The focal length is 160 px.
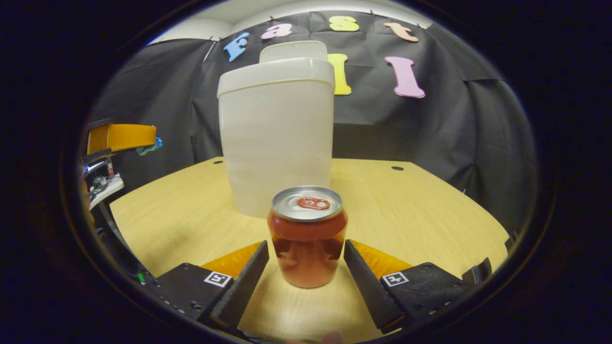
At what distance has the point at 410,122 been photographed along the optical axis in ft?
1.772

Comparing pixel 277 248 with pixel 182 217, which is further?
pixel 182 217

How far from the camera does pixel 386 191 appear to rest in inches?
13.82

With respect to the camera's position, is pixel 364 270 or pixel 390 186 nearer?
pixel 364 270

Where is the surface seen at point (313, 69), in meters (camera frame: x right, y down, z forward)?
(0.009, -0.171, 0.162)

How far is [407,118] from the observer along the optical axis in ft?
1.765

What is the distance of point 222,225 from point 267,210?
0.287ft

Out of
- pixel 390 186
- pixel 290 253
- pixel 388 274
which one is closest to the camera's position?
pixel 388 274

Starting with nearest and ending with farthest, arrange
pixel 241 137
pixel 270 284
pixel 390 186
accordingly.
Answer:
pixel 270 284 < pixel 241 137 < pixel 390 186

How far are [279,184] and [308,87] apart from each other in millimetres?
165

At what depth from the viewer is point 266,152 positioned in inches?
8.15

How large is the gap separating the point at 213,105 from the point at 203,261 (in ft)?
3.377

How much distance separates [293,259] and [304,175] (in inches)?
5.50

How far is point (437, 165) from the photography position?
561 millimetres

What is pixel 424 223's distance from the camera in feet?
0.660

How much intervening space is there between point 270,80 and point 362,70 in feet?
2.074

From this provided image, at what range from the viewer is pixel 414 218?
224mm

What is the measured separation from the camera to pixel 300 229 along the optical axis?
0.095 meters

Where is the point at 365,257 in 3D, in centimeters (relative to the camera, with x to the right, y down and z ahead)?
(4.8, 7.5, 10.4)

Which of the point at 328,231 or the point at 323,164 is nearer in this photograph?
the point at 328,231

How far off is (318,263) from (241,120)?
22.0cm

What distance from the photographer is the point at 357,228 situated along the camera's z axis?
222 mm

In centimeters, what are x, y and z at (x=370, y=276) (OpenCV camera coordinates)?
(4.2, 7.5, 7.4)
